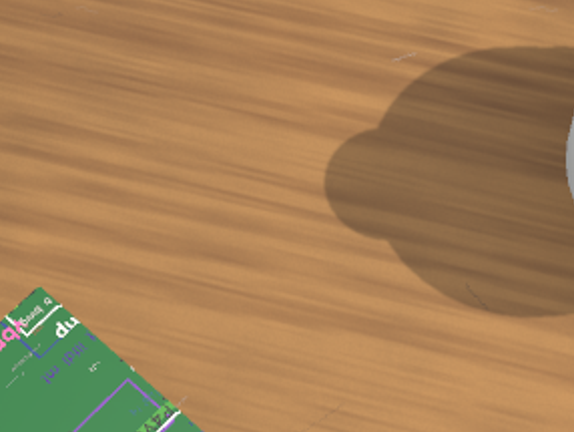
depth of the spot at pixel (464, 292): 49.7 centimeters
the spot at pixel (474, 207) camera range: 50.8 centimeters
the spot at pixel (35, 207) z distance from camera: 50.9 centimeters
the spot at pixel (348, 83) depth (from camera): 52.6 centimeters
